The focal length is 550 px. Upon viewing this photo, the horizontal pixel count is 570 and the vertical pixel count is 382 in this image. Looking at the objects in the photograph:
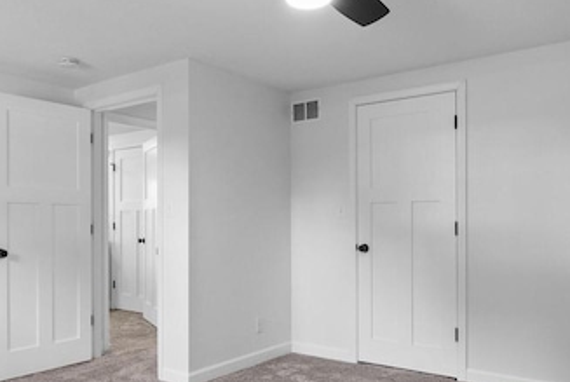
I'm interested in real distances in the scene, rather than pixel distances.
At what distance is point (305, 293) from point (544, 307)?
188 cm

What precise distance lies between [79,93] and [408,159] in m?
2.84

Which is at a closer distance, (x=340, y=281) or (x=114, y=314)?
(x=340, y=281)

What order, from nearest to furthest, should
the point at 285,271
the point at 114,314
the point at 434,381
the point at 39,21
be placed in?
the point at 39,21 < the point at 434,381 < the point at 285,271 < the point at 114,314

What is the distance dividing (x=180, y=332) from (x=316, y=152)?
201 cm

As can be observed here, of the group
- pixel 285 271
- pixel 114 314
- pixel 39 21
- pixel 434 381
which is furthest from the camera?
pixel 114 314

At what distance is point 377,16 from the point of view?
2.61 meters

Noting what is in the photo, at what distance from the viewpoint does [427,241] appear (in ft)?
14.1

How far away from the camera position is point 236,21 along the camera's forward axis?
3287mm

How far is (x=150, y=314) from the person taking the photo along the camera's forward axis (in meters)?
6.35

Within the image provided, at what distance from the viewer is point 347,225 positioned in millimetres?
4674

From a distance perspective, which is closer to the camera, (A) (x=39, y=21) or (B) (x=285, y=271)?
(A) (x=39, y=21)

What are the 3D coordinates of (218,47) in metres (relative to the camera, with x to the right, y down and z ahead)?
(-0.46, -0.95, 3.75)

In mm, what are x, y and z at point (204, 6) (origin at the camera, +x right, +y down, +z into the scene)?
(-448, -996, 3040)

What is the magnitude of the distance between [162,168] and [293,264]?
1.59 m

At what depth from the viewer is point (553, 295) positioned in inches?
149

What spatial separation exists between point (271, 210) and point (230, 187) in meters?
0.56

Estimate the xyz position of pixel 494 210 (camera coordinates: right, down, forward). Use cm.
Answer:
(146, 15, 405)

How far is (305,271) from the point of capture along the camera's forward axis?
4.87m

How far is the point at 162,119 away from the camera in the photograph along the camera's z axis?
4050 mm

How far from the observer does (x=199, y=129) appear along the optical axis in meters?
4.02

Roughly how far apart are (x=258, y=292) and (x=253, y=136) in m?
1.30
